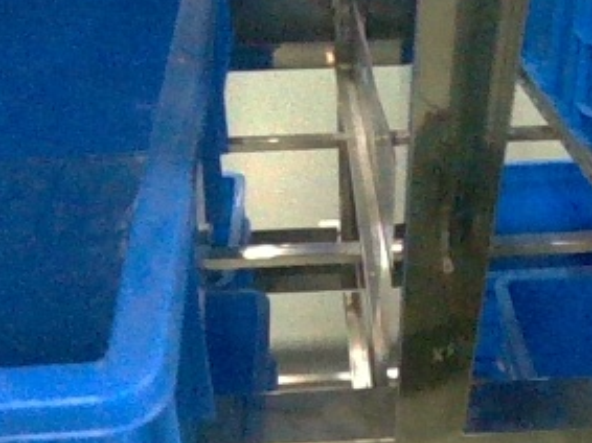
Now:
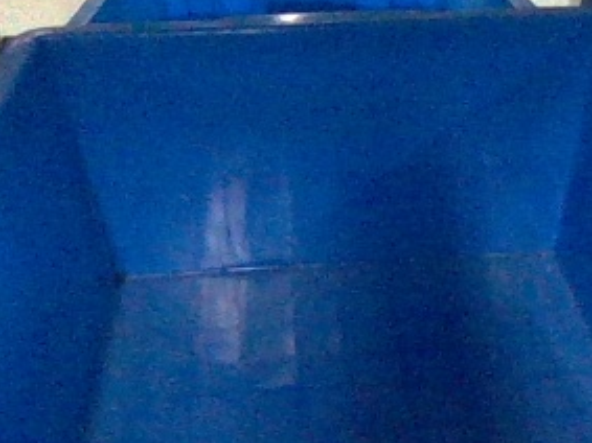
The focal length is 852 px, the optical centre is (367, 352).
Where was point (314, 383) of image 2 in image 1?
out of view
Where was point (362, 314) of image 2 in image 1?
[25, 199]
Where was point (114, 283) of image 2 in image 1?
out of view
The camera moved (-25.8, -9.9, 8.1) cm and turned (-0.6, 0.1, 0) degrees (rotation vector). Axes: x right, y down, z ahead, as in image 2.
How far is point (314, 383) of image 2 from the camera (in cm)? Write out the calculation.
In image 1: out of view, so can't triangulate
Estimated depth ≈ 51.9 cm
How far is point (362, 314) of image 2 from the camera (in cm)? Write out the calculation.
In image 1: (25, 199)
Lens distortion: small
Without the rotation = (25, 199) rotated by (0.6, -0.1, 0) degrees = (23, 190)
Disparity in x = 23 - 362 = -339 px
Pixels from centre = 23 - 367 = -344 px
Depth = (focal length * move right - pixels from centre * move ahead) / disparity = (852 * (-25.8) - (-344) * 8.1) / (-339) = (-21981.6 - (-2786.4)) / (-339) = -19195.2 / (-339) = 56.6 cm
